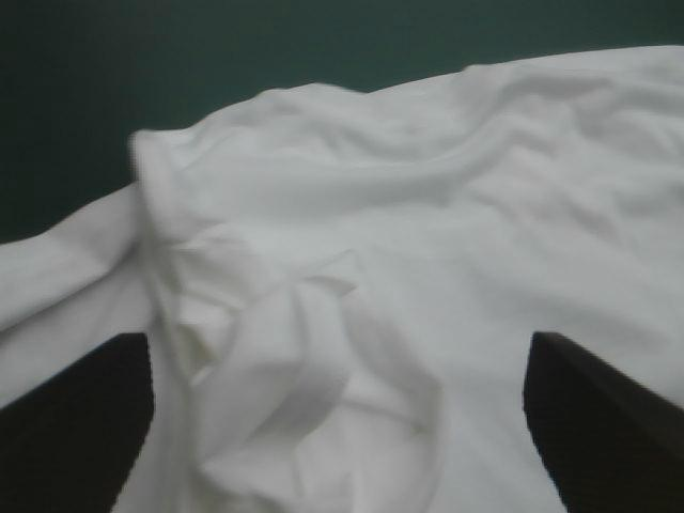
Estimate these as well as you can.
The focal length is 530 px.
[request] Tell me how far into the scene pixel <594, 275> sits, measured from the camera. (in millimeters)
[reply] About 326 mm
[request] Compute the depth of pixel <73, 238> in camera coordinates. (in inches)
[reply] About 10.5 in
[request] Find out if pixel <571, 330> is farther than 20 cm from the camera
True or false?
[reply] True
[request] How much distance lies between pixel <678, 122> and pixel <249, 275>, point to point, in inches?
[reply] About 12.9 in
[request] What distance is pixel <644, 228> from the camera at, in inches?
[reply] About 13.6 in
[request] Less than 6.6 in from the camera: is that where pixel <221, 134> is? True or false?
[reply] False
